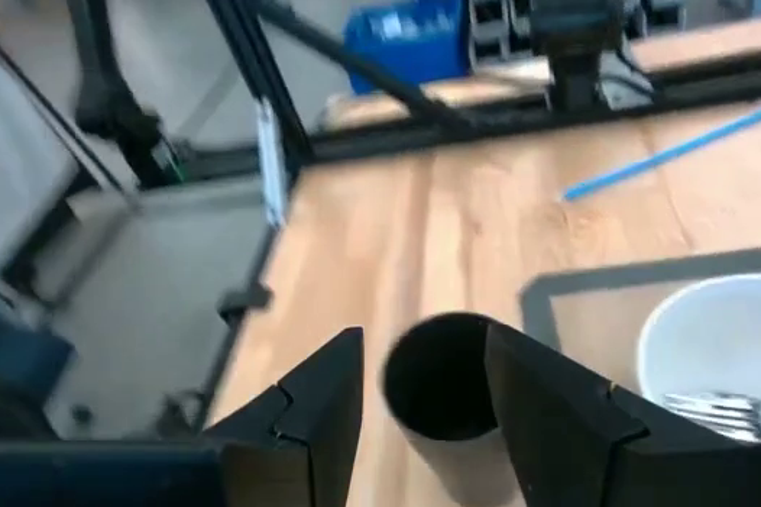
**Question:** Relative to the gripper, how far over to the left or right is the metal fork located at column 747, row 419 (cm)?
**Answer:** About 21.4 centimetres to the right.

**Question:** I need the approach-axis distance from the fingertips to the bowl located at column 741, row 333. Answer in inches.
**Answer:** 6.9 inches or so.

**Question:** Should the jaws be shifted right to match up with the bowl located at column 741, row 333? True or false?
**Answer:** true

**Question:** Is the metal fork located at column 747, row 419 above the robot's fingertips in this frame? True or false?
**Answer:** False.

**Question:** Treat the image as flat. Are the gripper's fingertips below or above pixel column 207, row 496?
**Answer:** The gripper's fingertips appear above pixel column 207, row 496 in the image.

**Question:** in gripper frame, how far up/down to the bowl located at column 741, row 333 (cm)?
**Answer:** It's 9.5 centimetres down.

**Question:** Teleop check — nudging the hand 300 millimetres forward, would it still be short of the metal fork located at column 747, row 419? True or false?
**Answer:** false

